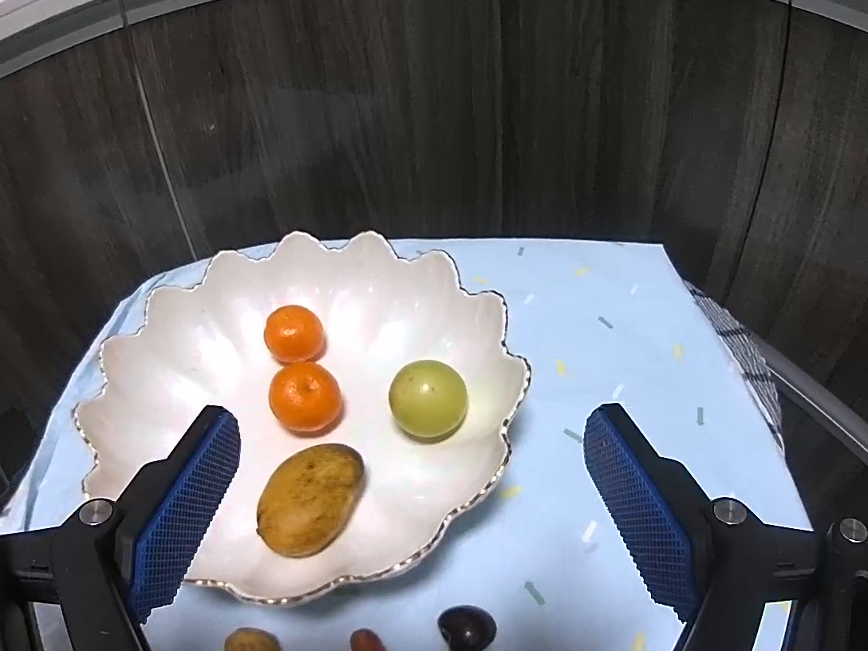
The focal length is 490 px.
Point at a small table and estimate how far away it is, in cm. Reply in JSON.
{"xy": [612, 331], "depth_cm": 36.9}
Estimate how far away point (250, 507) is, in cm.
26.6
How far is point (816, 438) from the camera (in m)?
0.34
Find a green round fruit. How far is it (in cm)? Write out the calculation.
Pixel: (428, 399)
Edges: (388, 401), (468, 401)
Apparent size = 468 - 388 = 80 px
Real size ≈ 4.8 cm
Distance from the camera = focal length · real size / apparent size = 490 · 4.8 / 80 = 29.4 cm
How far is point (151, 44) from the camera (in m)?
0.40
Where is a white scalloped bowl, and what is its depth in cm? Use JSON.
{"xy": [165, 347], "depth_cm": 33.6}
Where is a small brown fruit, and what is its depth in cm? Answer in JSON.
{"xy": [250, 648], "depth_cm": 18.3}
